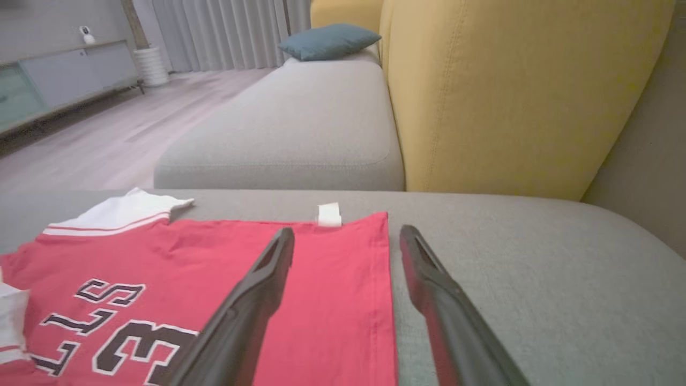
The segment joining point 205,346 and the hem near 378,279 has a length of 18 centimetres.
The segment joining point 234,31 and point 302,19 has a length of 85 centimetres.
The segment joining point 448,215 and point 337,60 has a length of 129 centimetres.
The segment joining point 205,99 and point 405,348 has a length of 265 centimetres.
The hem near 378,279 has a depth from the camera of 23 centimetres.
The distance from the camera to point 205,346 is 6 centimetres.
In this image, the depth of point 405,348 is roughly 19 centimetres.
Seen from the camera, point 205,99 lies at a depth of 226 centimetres.
